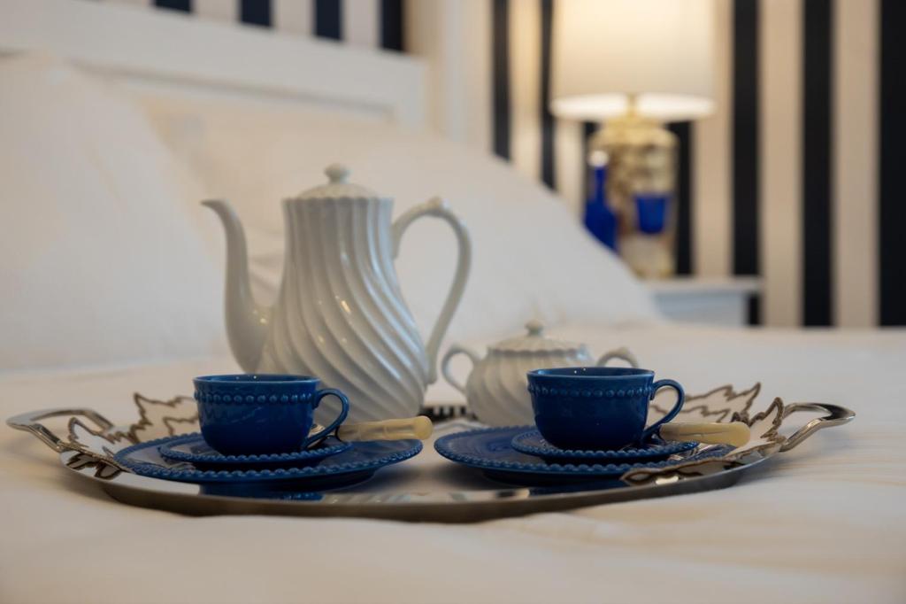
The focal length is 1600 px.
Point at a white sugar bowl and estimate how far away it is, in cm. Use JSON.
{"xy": [511, 371], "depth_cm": 127.2}
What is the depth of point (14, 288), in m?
1.603
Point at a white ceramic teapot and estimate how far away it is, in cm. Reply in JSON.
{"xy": [340, 299], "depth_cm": 123.7}
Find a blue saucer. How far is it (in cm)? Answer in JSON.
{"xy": [303, 476], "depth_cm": 99.5}
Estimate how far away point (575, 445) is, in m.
1.065
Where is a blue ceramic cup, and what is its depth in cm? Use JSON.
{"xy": [260, 412], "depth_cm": 104.2}
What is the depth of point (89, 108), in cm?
185.5
